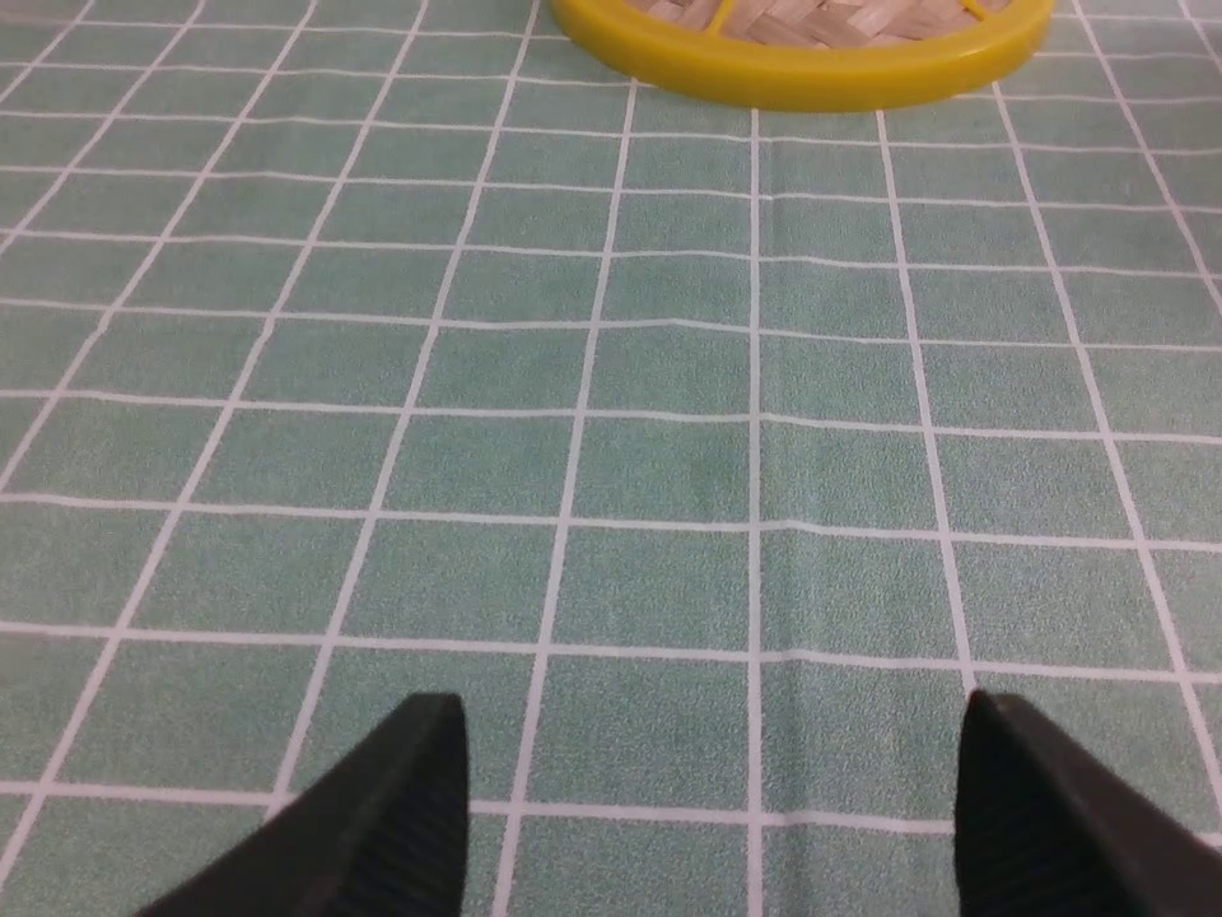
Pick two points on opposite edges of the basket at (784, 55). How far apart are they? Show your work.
Actual span ≈ 18.1 cm
Edge pixels: (595, 56), (1030, 56)
Span in the image = 1030 - 595 = 435 px
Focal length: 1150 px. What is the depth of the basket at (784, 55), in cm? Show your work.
Distance = focal length * actual span / span in the image = 1150 * 18.1 / 435 = 47.9 cm
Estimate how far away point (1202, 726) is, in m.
0.262
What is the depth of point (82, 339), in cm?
34.8
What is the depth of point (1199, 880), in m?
0.080
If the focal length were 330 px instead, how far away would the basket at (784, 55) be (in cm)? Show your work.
Distance = focal length * actual span / span in the image = 330 * 18.1 / 435 = 13.7 cm
